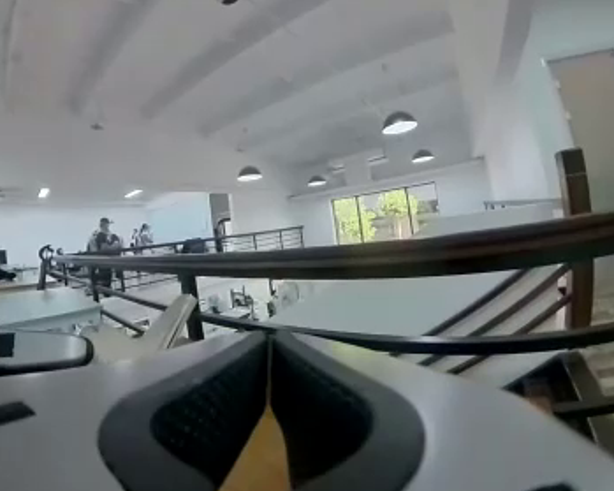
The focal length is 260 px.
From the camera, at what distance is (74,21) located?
5.554 ft

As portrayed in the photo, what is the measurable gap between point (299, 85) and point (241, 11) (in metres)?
1.904

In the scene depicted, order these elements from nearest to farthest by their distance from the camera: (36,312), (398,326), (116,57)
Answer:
(36,312)
(398,326)
(116,57)

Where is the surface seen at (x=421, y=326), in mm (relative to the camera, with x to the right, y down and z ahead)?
(870, 626, 1976)

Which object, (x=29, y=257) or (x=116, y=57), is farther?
(x=29, y=257)

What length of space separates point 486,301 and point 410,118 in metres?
2.769

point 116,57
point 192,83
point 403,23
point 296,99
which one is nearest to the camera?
point 116,57

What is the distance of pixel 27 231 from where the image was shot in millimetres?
3554

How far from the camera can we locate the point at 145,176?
4.553 m

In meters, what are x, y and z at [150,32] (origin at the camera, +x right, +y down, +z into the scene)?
(-1.960, -2.676, 2.353)

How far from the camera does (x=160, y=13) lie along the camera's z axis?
210.4cm

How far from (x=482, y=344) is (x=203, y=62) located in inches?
180.22

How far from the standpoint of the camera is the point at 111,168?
13.648 ft

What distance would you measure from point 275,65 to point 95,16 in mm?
2711

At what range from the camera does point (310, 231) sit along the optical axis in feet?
19.938

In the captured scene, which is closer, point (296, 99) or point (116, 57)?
point (116, 57)

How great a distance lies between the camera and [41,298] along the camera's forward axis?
1.454 metres

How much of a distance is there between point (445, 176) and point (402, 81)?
2.582 meters

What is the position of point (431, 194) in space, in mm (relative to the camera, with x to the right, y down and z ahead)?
(2921, -1117, 5883)

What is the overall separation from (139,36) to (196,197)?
359.7 cm

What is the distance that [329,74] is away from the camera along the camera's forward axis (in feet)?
13.265

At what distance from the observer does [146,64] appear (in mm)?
2952

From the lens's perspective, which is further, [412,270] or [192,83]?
[192,83]
